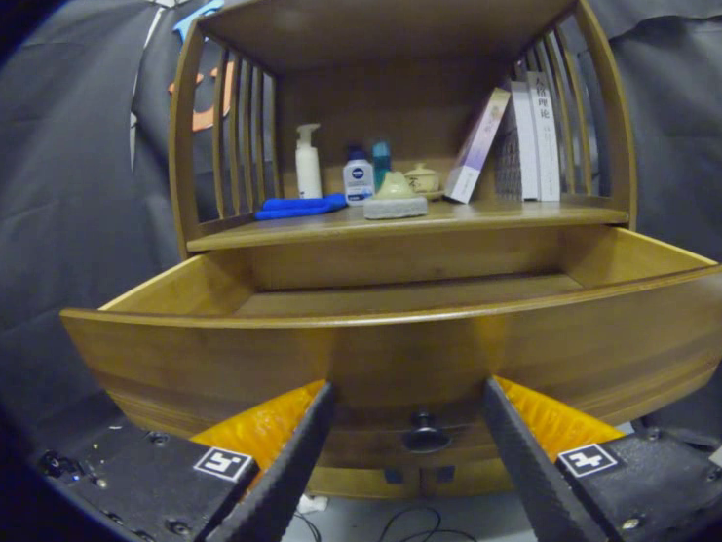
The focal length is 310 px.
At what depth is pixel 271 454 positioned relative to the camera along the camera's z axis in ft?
0.281

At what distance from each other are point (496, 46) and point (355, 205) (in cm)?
48.0

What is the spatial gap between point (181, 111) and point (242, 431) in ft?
1.350

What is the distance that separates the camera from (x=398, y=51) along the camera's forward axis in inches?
18.34

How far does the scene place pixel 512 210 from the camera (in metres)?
0.357

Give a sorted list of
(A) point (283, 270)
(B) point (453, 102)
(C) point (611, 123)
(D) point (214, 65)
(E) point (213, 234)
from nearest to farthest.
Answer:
(C) point (611, 123), (E) point (213, 234), (A) point (283, 270), (B) point (453, 102), (D) point (214, 65)

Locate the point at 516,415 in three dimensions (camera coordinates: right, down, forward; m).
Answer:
(0.057, 0.065, 0.097)

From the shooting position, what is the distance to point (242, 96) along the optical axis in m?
0.470

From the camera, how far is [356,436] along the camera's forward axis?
0.513 feet

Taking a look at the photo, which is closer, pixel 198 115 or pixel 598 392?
pixel 598 392

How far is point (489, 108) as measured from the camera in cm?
40.7

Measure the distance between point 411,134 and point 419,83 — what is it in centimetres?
13.7

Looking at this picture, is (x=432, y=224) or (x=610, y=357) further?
(x=432, y=224)

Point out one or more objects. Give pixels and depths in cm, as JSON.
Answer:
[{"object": "cloth", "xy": [299, 206], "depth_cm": 52.1}, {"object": "drawer", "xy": [405, 342], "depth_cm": 13.0}, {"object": "countertop", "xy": [415, 220], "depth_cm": 32.3}]

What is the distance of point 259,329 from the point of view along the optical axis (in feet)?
0.447

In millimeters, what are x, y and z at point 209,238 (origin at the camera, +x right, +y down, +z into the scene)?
(-192, -44, 360)

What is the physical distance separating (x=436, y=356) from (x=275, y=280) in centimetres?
36.6

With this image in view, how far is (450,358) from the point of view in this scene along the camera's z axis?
0.429ft
